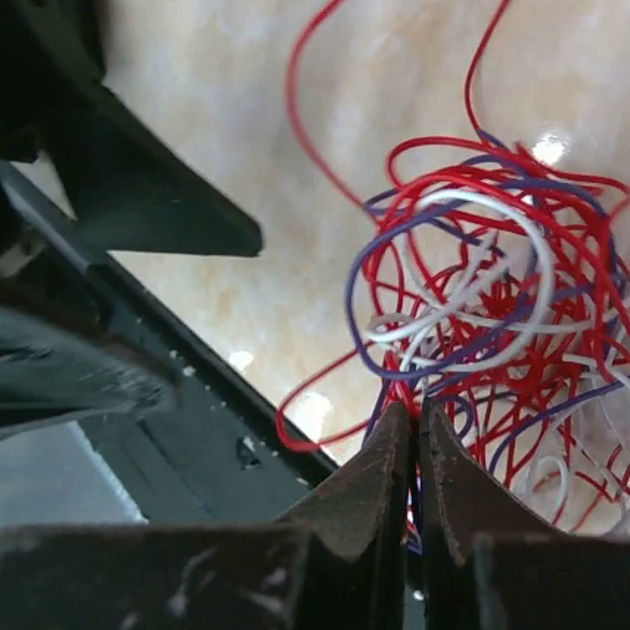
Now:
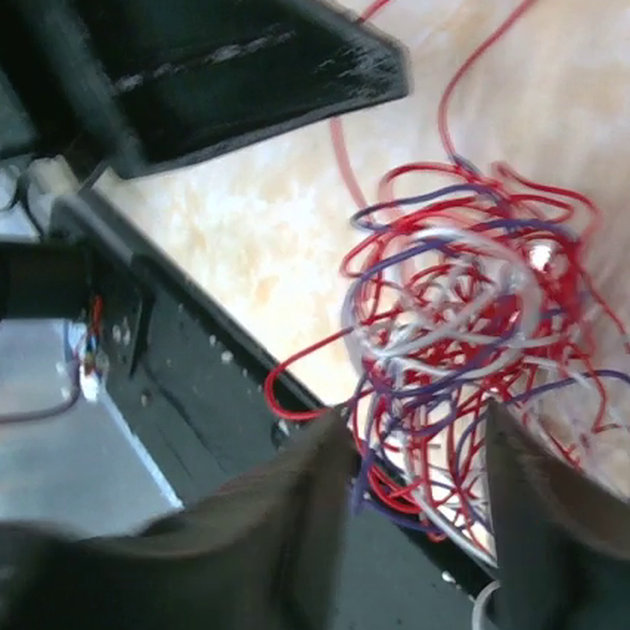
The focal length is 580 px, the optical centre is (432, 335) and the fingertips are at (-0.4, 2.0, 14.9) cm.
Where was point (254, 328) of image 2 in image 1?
[215, 341]
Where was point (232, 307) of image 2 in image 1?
[192, 320]
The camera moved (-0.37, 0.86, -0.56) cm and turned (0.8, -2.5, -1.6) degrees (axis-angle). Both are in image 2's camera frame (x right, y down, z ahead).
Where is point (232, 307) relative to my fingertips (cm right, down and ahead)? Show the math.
Same point in image 1: (192, 320)
Lens distortion: small
With the camera's turn undone = (192, 320) rotated by (-0.8, 2.5, 1.6) degrees = (222, 322)
Shift in y = 322 - 307 = 15 px
Pixels from centre = 322 - 335 = -13 px
Depth = (focal length · move down - pixels from centre · move ahead) / shift = (580 · 0.86 - (-13) · (-0.56)) / 15 = (498.8 - 7.28) / 15 = 491.52 / 15 = 32.8 cm
Right of the camera = (x - centre x) · depth / focal length = (232 - 432) · 32.8 / 580 = -11.3 cm
Down from the camera = (y - centre y) · depth / focal length = (307 - 335) · 32.8 / 580 = -1.6 cm
Offset = (right, down, depth) - fingertips = (-11.3, -1.6, 32.8) - (-0.4, 2.0, 14.9) = (-10.9, -3.6, 17.9) cm
Between the fingers? no
